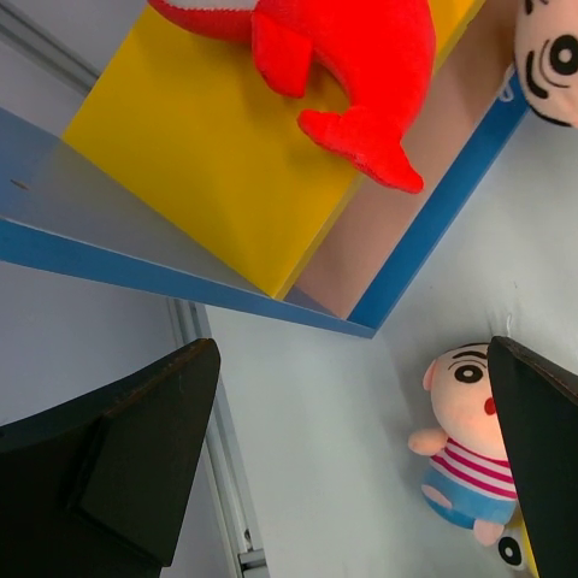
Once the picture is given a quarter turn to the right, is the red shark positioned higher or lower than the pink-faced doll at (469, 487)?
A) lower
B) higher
B
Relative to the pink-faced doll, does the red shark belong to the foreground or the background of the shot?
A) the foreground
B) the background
A
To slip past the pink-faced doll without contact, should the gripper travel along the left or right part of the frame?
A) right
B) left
B
